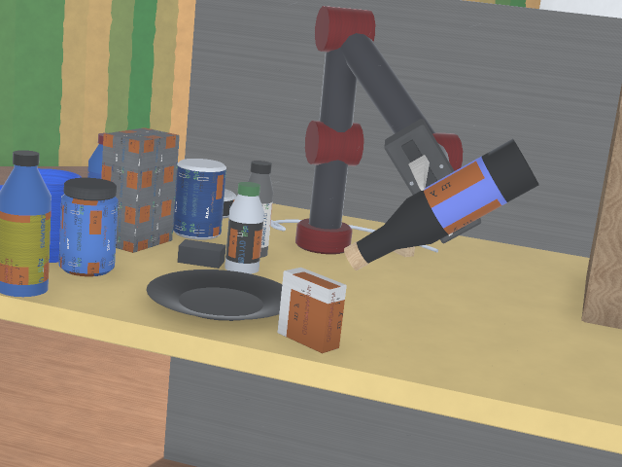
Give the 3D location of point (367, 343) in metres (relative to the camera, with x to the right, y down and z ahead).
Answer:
(0.066, 0.128, 1.153)

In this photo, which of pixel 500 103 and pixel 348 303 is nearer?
pixel 348 303

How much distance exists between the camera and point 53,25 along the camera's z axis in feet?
14.540

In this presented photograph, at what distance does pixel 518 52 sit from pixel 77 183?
826mm

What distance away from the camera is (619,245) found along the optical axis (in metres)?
1.273

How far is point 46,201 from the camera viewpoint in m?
1.172

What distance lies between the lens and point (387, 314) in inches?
49.50

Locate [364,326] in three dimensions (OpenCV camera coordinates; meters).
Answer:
(0.065, 0.113, 1.208)

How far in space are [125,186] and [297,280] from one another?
1.222ft

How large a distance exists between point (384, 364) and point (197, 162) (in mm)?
530

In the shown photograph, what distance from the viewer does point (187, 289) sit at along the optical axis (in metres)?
1.256

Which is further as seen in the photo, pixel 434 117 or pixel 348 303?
pixel 434 117

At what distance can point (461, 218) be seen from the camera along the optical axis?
1.119 m

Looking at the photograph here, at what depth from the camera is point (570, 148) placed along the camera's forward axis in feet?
5.649

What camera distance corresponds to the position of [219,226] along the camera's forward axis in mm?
1506

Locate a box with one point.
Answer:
[142, 185]

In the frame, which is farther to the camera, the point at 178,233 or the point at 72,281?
the point at 178,233

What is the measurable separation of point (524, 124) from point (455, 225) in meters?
0.669
